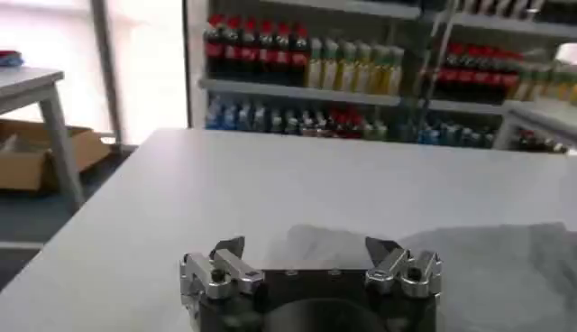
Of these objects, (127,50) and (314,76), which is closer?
(314,76)

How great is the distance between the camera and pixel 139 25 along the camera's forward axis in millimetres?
1694

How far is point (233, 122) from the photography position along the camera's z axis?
4.391ft

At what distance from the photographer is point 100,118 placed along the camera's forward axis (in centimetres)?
193.0

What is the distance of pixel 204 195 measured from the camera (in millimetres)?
370

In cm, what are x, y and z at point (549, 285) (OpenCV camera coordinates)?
(25.2, 11.2, 28.7)

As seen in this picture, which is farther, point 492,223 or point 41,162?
point 41,162

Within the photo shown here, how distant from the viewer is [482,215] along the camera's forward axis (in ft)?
1.286

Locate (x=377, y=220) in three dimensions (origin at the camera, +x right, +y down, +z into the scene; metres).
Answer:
(0.106, 0.061, 0.358)

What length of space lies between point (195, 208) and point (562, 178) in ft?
2.064

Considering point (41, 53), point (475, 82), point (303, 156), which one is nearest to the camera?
point (303, 156)

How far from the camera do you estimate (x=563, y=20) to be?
1.320 metres

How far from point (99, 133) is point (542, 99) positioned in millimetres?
2369

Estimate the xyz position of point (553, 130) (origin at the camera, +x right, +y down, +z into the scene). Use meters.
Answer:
(0.921, -0.138, 1.031)

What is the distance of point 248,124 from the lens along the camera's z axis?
133.1 cm

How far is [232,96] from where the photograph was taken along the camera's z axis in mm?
1506

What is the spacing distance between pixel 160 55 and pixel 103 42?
0.312 meters

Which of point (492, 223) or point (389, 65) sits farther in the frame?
point (389, 65)

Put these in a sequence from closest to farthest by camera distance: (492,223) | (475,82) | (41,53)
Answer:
(492,223)
(475,82)
(41,53)

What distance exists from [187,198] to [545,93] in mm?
1709

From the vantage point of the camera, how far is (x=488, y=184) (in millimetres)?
477

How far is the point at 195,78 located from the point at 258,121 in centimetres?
31.4

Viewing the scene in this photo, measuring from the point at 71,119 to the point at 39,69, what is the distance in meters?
1.280
